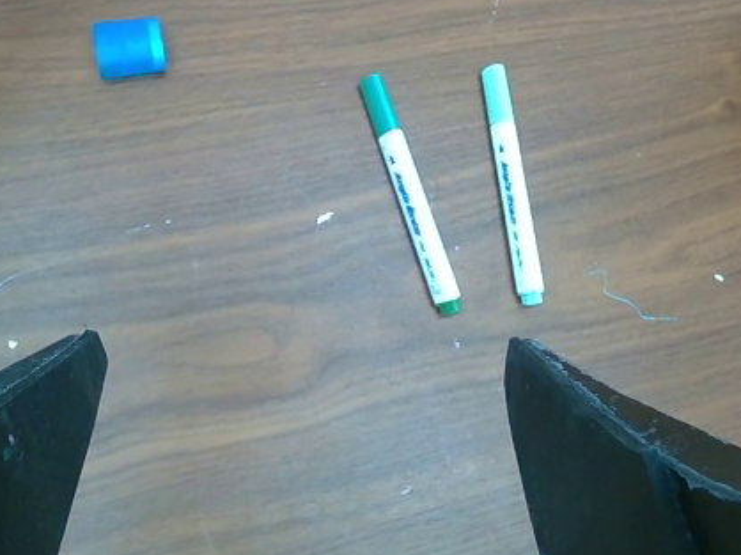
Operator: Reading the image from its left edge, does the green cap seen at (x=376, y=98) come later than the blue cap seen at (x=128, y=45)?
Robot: Yes
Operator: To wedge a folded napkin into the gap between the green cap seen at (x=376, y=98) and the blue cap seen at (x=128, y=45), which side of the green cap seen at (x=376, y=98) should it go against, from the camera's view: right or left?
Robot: Left
